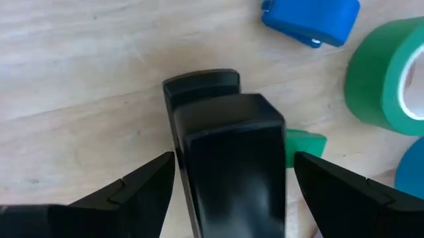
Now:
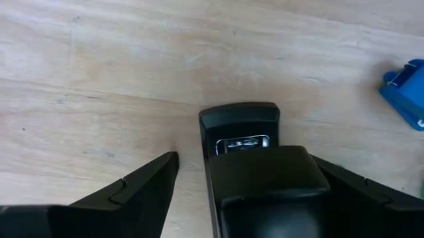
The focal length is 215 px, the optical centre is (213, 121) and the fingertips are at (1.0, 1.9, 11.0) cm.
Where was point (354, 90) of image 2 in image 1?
[243, 30]
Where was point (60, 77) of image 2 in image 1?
out of view
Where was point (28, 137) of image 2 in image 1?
out of view
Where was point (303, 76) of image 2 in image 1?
[184, 34]
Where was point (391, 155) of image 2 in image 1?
[305, 80]
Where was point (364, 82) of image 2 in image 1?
[248, 18]
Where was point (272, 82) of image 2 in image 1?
[157, 51]
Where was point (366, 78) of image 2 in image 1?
[248, 14]
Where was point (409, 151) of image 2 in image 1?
[318, 70]
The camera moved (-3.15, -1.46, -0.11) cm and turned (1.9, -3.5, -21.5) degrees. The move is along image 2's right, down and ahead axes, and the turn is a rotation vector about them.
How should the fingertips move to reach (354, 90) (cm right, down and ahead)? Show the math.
In image 1: (243, 30)
Lens distortion: small
With the camera's turn undone = (243, 30) rotated by (-1.9, 3.5, 21.5) degrees = (286, 57)
Shift in x = 286 - 354 = -68 px
Pixels from centre = 286 - 213 = 73 px
Depth = (focal length * move right - pixels from centre * move ahead) / shift = (215 * (-3.15) - 73 * (-0.11)) / (-68) = (-677.25 - (-8.03)) / (-68) = -669.22 / (-68) = 9.8 cm
Right of the camera = (x - centre x) * depth / focal length = (354 - 213) * 9.8 / 215 = 6.4 cm
Down from the camera = (y - centre y) * depth / focal length = (90 - 121) * 9.8 / 215 = -1.4 cm
Offset = (right, down, depth) - fingertips = (6.4, -1.4, 9.8) - (1.0, 1.9, 11.0) = (5.4, -3.3, -1.2) cm
If I closed now, would that point be between the fingertips? no
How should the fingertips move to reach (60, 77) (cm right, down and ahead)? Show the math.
In image 1: out of view, so can't triangulate
Depth ~ 9.1 cm
Right of the camera = (x - centre x) * depth / focal length = (60 - 213) * 9.1 / 215 = -6.5 cm
Down from the camera = (y - centre y) * depth / focal length = (77 - 121) * 9.1 / 215 = -1.9 cm
Offset = (right, down, depth) - fingertips = (-6.5, -1.9, 9.1) - (1.0, 1.9, 11.0) = (-7.5, -3.8, -1.9) cm
If I closed now, would that point be between the fingertips? no
